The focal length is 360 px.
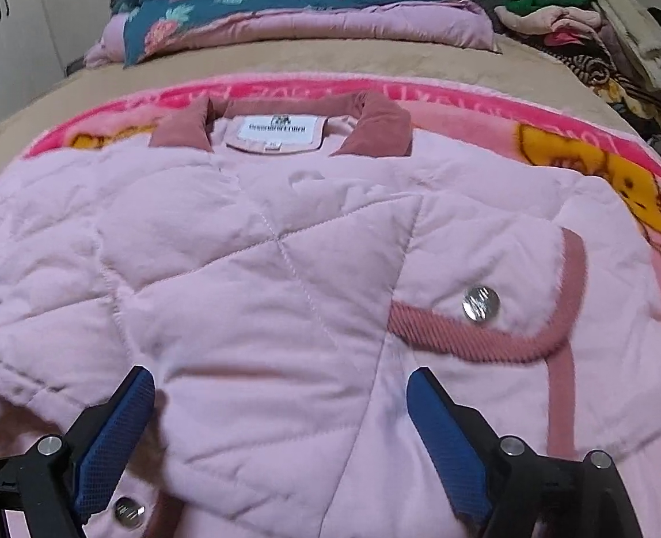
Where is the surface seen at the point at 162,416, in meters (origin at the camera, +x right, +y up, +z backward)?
(-0.051, -0.046, -0.094)

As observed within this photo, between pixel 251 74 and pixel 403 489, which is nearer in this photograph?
pixel 403 489

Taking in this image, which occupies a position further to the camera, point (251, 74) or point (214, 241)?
point (251, 74)

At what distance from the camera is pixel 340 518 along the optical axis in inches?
3.13

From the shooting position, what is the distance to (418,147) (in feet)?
0.879

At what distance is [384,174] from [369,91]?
0.182 m

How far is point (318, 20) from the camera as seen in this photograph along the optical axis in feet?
2.755

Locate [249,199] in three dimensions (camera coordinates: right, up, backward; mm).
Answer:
(-33, 29, -142)

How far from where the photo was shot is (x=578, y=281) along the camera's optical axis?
4.44 inches

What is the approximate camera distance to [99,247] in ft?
0.406

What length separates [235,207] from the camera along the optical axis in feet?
0.452

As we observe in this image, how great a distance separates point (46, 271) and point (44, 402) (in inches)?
2.23

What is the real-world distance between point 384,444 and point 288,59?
785 mm

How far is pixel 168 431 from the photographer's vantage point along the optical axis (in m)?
0.091

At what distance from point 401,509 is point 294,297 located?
0.074 meters

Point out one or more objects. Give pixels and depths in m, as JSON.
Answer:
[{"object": "jacket", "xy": [284, 275], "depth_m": 0.121}, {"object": "folded teal floral quilt", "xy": [261, 3], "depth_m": 0.869}, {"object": "metal snap", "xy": [481, 303], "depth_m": 0.115}]

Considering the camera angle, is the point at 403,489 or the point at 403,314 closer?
the point at 403,489

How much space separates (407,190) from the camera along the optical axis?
181 mm
